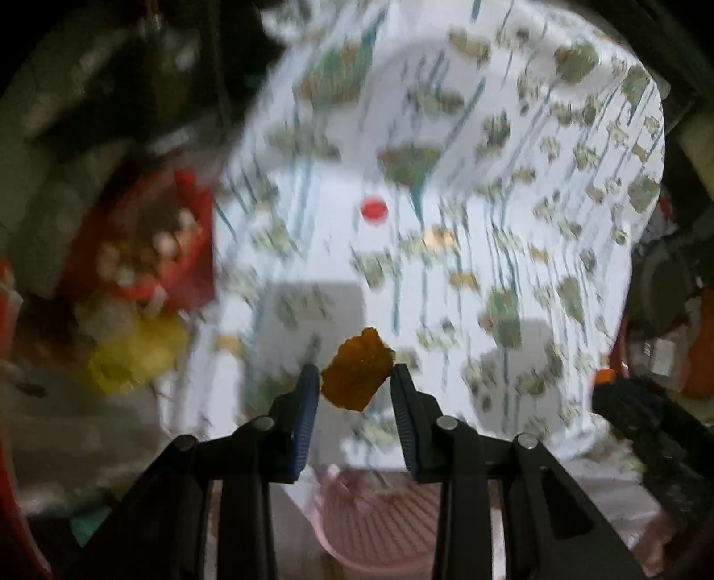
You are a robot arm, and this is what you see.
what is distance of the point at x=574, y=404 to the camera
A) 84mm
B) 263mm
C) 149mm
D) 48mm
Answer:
B
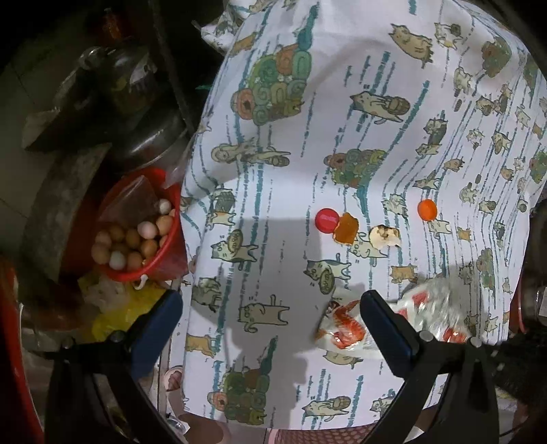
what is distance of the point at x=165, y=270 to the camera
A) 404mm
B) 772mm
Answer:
A
